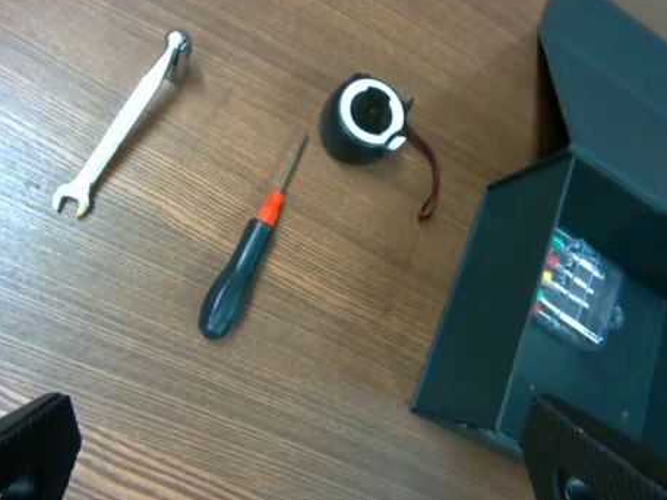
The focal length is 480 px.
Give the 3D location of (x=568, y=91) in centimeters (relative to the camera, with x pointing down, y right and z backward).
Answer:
(-11.6, 17.2, -35.7)

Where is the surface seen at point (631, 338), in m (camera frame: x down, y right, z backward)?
(0.072, 0.240, -0.398)

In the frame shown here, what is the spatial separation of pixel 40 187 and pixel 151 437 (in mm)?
157

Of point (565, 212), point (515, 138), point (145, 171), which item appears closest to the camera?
point (145, 171)

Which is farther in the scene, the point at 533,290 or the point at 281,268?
the point at 281,268

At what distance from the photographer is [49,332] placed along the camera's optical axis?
25.2cm

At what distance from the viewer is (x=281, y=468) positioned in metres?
0.285

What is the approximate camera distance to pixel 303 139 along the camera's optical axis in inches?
12.86

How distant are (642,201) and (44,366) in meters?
0.377

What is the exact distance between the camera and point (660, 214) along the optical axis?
1.061ft

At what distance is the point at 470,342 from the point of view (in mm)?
301

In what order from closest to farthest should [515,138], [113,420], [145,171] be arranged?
[113,420] < [145,171] < [515,138]

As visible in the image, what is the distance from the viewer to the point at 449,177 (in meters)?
0.364

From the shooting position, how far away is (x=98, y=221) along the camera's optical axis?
27.1 centimetres

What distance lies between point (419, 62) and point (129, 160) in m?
0.230

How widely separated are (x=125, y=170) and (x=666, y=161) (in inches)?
15.47

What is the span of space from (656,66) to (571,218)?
0.228 metres

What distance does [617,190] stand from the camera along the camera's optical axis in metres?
0.316

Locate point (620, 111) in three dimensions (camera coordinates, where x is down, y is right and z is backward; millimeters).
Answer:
(-112, 232, -396)

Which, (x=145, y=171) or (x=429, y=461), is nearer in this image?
(x=145, y=171)

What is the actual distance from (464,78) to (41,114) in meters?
0.306

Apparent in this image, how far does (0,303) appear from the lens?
246 millimetres

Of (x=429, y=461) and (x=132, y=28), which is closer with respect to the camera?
(x=132, y=28)
